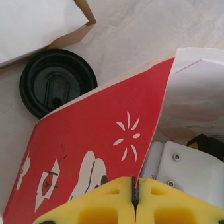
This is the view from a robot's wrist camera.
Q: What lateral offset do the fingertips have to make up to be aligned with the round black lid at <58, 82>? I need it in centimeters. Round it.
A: left: 9
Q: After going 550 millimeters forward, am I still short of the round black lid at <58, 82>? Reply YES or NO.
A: NO
